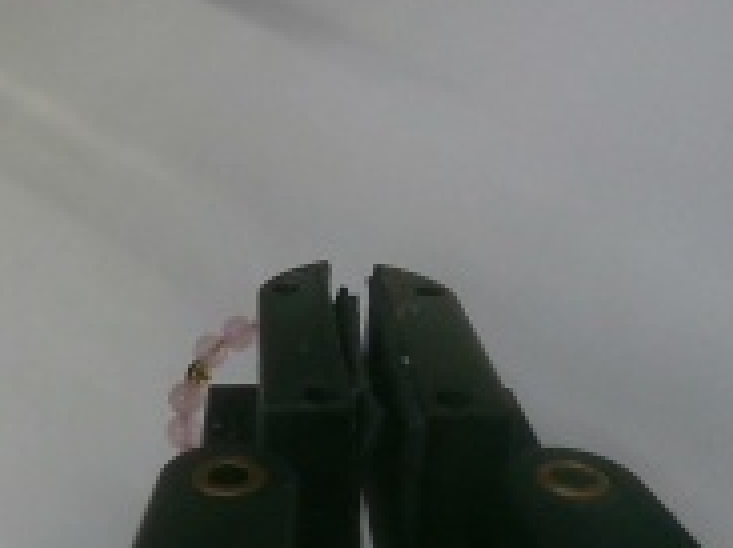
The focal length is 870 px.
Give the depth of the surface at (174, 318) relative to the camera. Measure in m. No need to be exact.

Approx. 0.18 meters.

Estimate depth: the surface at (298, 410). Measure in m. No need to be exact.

Approx. 0.08 meters.

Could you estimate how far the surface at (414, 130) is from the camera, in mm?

Approx. 207 millimeters.

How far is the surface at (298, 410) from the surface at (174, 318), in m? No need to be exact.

Approx. 0.11 meters.

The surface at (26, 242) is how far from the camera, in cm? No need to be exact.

Approx. 19 centimeters.

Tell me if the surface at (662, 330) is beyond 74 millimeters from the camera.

Yes.

